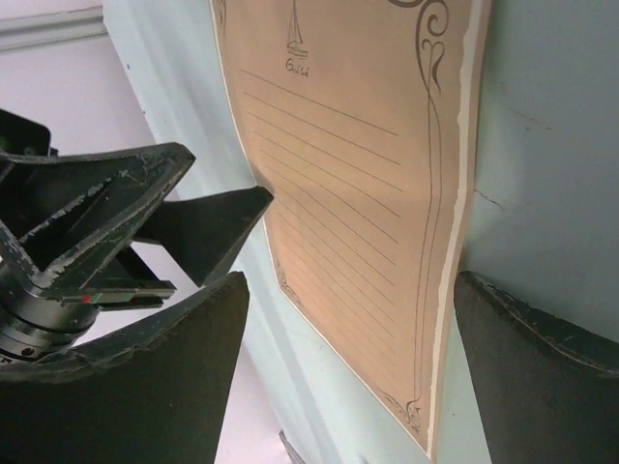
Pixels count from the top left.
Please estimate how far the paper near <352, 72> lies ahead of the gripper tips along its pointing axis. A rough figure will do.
Looks like 6 centimetres.

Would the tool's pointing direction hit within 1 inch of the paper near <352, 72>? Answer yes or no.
no

